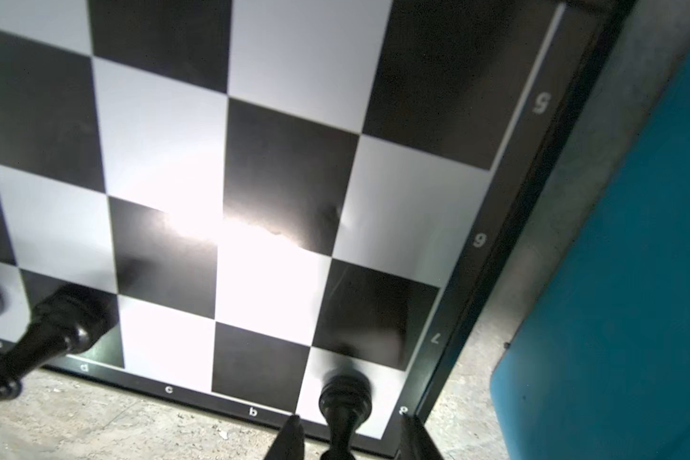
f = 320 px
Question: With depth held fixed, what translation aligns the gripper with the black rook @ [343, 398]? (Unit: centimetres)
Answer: Left: 0.1 cm, up: 0.1 cm.

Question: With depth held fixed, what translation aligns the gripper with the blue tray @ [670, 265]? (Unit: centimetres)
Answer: Right: 6.6 cm, up: 5.6 cm.

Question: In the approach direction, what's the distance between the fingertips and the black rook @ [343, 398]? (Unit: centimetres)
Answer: About 1.1 cm.

